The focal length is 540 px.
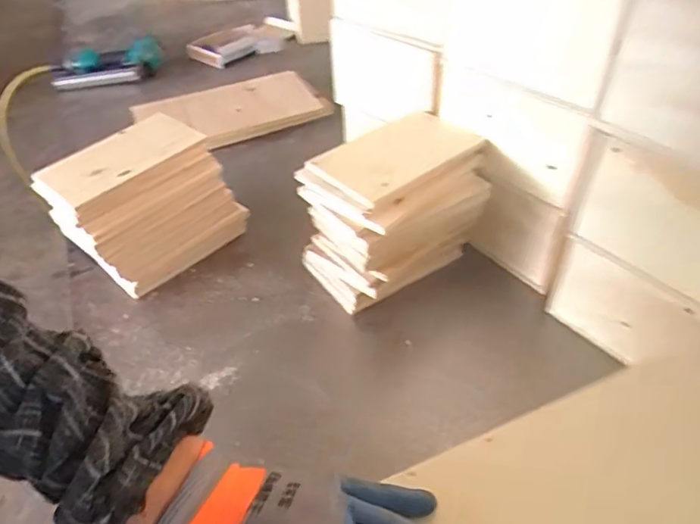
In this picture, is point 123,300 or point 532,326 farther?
point 123,300

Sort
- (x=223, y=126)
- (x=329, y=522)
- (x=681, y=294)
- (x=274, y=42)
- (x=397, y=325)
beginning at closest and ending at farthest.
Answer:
(x=329, y=522)
(x=681, y=294)
(x=397, y=325)
(x=223, y=126)
(x=274, y=42)

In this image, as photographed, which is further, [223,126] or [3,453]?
[223,126]

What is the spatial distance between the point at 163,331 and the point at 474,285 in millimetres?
408

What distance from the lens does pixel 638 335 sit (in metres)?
0.576

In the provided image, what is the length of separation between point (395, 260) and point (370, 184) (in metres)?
0.110

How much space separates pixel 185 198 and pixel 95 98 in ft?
2.360

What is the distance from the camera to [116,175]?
2.048 feet

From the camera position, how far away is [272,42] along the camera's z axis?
1.339 metres

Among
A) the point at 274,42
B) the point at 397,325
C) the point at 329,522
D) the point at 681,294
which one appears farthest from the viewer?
the point at 274,42

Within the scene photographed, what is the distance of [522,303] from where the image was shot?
68.0 cm

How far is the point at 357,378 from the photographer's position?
2.004 feet

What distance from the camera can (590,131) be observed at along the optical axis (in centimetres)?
52.0

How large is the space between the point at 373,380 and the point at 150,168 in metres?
0.368

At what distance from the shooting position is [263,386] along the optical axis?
607 millimetres

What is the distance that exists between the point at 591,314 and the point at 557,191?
0.145m

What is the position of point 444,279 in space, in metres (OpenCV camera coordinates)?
(0.128, 0.024, 0.730)

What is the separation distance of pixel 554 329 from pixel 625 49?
0.326 metres

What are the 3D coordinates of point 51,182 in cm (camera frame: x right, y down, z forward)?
(-35.1, -9.3, 63.0)

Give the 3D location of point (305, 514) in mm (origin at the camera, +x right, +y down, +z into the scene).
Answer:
(-26, 146, 309)

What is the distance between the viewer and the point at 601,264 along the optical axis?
0.572 meters

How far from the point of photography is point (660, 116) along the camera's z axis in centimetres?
46.6

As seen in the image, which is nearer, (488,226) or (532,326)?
(532,326)
